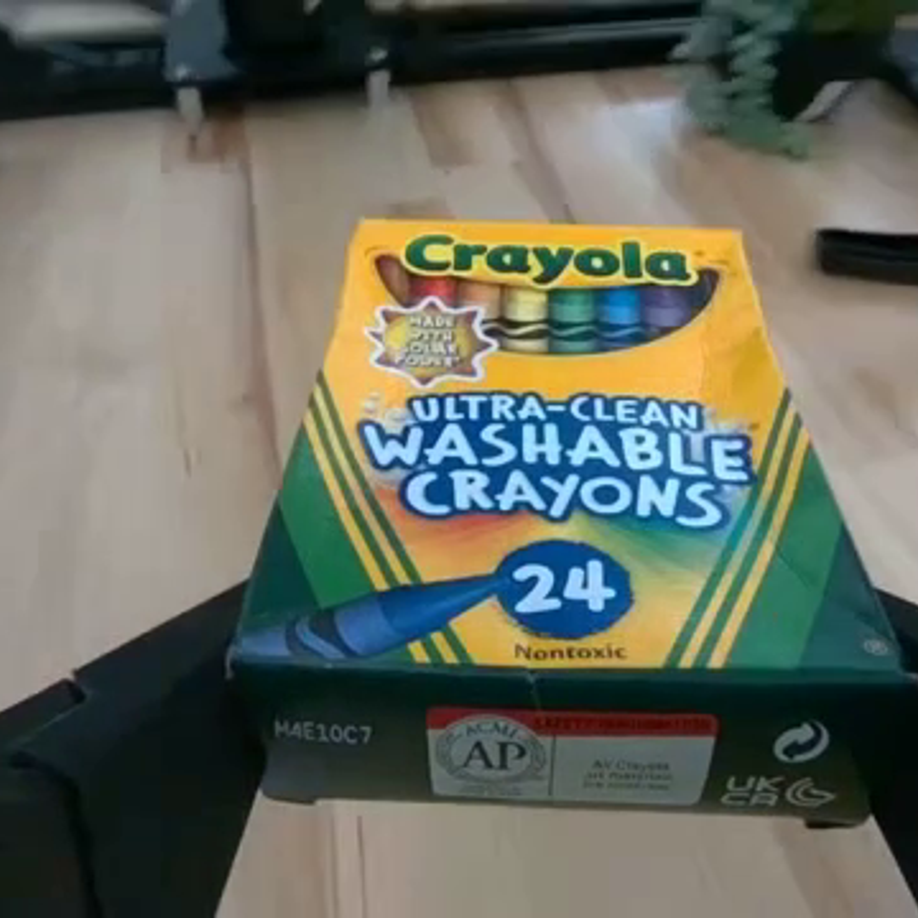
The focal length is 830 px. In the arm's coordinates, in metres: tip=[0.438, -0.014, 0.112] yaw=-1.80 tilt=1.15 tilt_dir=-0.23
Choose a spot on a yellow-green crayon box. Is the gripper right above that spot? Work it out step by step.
Yellow-green crayon box: pixel (564, 623)
Spot straight below the gripper: (560, 608)
Gap right in the picture ≈ -0.002 m
Gap up in the picture ≈ -0.018 m
Picture right, in the arm's axes = (cos(yaw), sin(yaw)) = (cos(-1.80), sin(-1.80)) = (-0.227, -0.974)
Picture up, in the arm's axes = (-sin(yaw), cos(yaw)) = (0.974, -0.227)
Move = gap right × picture right + gap up × picture up = -0.002 × (-0.227, -0.974) + (-0.018) × (0.974, -0.227) = (-0.017, 0.006) m
New position = tip + move = (0.438, -0.014) + (-0.017, 0.006) = (0.421, -0.008) m
Distance to move = √((-0.017)² + 0.006²) = 0.018 m
Lined up (within 0.02 m)? 0.018 < 0.02, so yes
